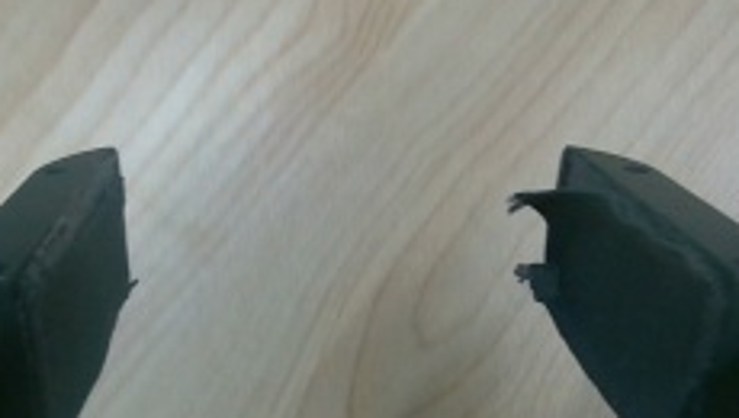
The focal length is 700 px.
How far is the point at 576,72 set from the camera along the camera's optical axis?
0.157 m

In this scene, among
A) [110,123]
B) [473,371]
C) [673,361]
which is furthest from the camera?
[110,123]

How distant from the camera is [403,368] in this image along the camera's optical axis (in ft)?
0.462

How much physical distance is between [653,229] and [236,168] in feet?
0.309

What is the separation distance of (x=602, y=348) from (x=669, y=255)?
0.019 metres

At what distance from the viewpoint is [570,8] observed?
0.161 m

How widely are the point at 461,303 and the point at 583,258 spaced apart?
0.153ft

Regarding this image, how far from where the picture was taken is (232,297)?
14.7cm

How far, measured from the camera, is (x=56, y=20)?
0.560ft

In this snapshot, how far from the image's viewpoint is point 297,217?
15.1 cm

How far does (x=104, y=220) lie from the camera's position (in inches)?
3.61

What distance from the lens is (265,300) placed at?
0.147m

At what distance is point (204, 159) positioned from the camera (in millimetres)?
157

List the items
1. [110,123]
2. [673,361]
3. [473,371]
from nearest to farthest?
[673,361], [473,371], [110,123]

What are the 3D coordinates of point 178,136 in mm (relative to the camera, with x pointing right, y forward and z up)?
(-45, 159, 17)

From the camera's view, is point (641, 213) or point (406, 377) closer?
point (641, 213)

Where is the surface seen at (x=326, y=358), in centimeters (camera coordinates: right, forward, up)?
(-0.9, 14.2, -3.1)

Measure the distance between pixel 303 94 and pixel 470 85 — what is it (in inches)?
1.47

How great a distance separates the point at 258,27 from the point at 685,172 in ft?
0.324

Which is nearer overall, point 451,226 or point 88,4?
point 451,226

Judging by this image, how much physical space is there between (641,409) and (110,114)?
0.129 meters

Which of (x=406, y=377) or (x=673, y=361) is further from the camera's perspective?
(x=406, y=377)

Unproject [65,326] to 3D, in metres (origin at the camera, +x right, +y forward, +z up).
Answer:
(-0.036, 0.078, -0.014)
